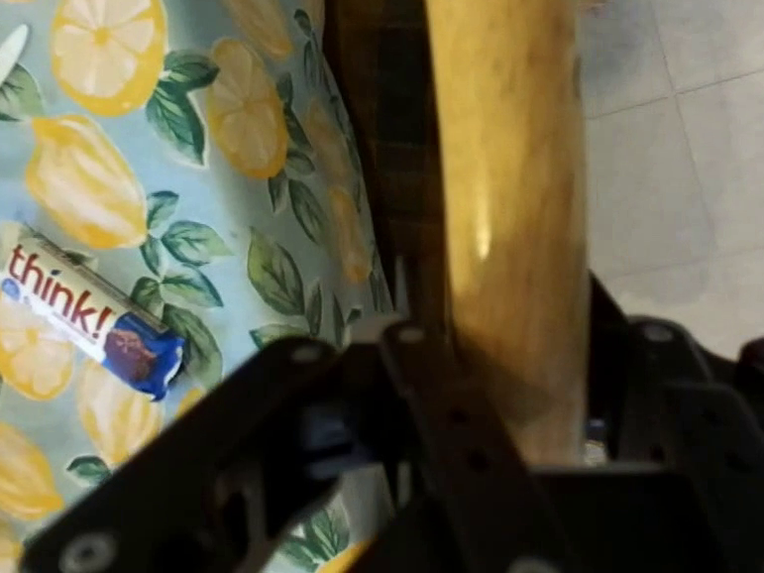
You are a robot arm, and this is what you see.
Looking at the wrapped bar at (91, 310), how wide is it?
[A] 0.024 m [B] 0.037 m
B
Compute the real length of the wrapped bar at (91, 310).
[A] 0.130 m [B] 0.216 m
A
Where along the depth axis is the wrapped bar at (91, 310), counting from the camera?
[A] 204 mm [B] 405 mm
B
